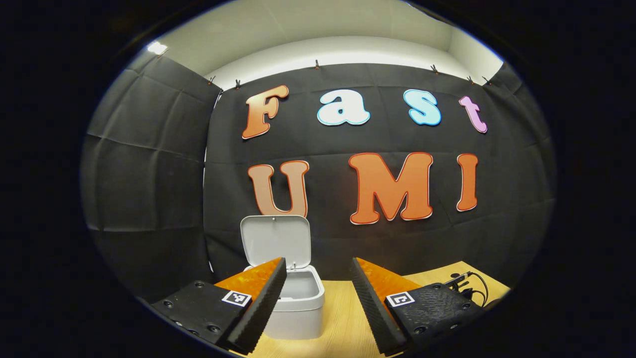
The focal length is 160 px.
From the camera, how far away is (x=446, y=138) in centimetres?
58.6

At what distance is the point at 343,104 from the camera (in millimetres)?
742

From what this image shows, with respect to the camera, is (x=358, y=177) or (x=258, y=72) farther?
(x=258, y=72)

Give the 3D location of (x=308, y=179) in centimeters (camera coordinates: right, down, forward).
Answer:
(-4.5, 0.4, 72.3)

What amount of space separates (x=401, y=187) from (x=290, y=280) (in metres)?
0.62

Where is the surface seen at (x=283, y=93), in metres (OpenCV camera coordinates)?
(-0.212, -0.601, 0.840)

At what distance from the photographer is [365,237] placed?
66.5 cm

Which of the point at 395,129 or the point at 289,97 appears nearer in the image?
the point at 395,129

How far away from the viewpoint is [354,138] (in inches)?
27.52

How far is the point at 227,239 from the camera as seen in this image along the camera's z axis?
0.75m

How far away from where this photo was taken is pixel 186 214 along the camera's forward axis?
2.043ft

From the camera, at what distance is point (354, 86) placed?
0.74 meters

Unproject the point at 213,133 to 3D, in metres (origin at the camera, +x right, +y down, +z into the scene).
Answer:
(-0.686, -0.343, 0.844)

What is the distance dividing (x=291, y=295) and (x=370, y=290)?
0.56 meters

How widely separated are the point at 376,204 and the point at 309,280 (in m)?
0.45

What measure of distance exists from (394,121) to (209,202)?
3.651 feet

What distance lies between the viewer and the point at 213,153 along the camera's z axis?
0.82 metres

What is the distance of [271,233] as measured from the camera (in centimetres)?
45.9

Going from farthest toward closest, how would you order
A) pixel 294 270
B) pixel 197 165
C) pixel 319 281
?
pixel 197 165 > pixel 294 270 > pixel 319 281

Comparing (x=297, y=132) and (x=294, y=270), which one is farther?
(x=297, y=132)

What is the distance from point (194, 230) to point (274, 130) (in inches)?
31.00

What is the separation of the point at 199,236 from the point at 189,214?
0.16m

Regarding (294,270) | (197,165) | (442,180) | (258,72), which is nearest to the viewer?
(294,270)
